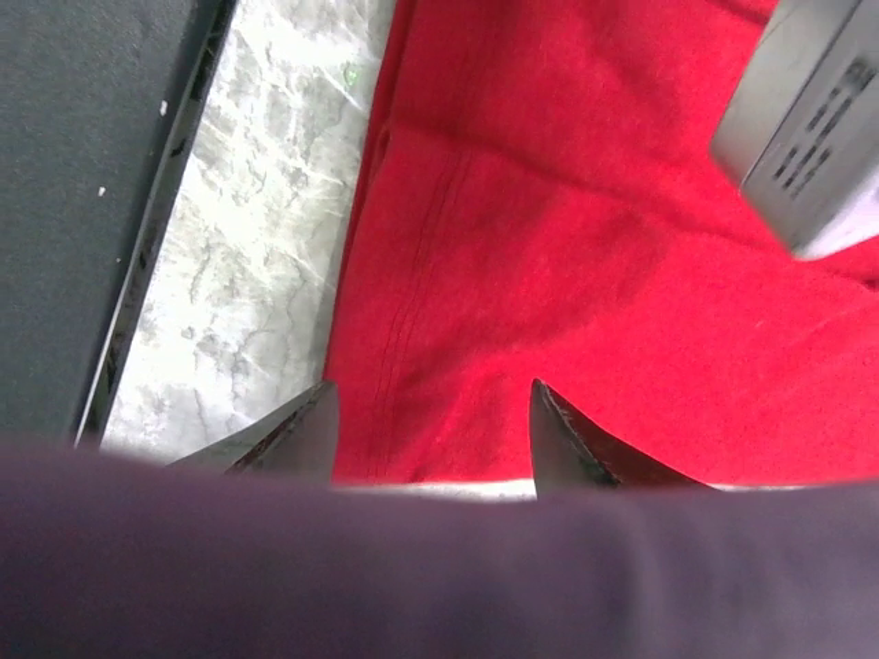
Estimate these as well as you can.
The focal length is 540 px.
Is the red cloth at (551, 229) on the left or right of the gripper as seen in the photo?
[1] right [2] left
1
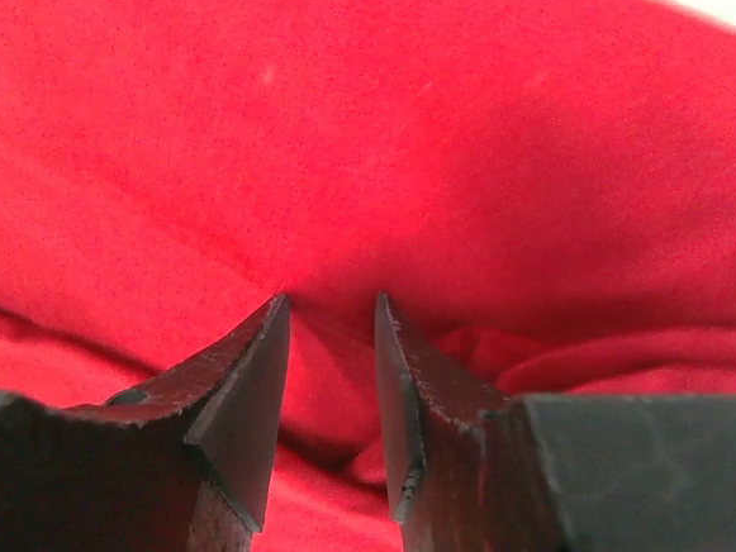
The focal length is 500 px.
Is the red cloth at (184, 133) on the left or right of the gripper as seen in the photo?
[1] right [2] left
2
